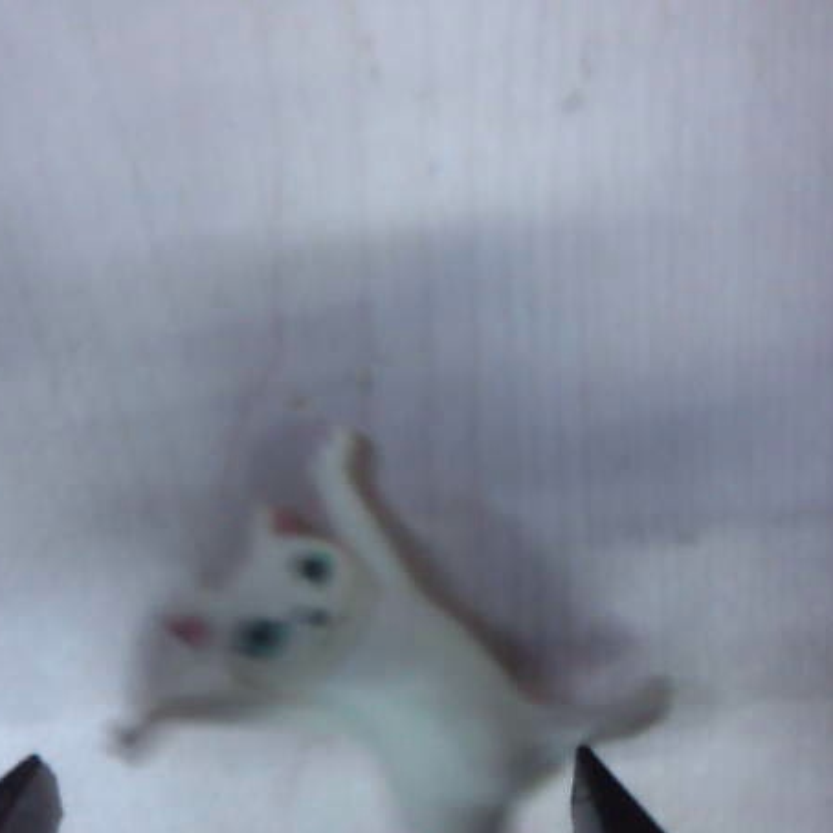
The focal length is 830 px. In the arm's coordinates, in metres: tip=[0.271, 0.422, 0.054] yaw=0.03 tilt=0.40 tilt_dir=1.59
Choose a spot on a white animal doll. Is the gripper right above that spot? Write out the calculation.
White animal doll: at (386, 677)
Spot straight below the gripper: (332, 691)
Gap right in the picture: about 0.007 m
Gap up in the picture: about 0.002 m
Picture right, in the arm's axes = (cos(yaw), sin(yaw)) = (cos(0.03), sin(0.03)) = (1.000, 0.030)
Picture up, in the arm's axes = (-sin(yaw), cos(yaw)) = (-0.030, 1.000)
Move = gap right * picture right + gap up * picture up = 0.007 * (1.000, 0.030) + 0.002 * (-0.030, 1.000) = (0.007, 0.002) m
New position = tip + move = (0.271, 0.422) + (0.007, 0.002) = (0.278, 0.424) m
Distance to move = sqrt(0.007^2 + 0.002^2) = 0.007 m
Lined up (within 0.02 m)? 0.007 < 0.02, so yes
